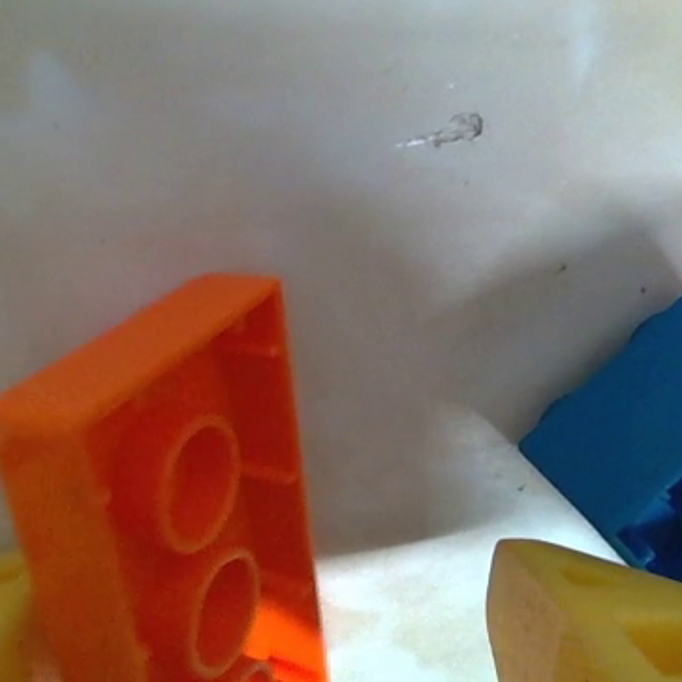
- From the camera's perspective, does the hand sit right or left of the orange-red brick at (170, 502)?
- right
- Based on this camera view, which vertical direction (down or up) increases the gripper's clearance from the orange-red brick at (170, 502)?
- down
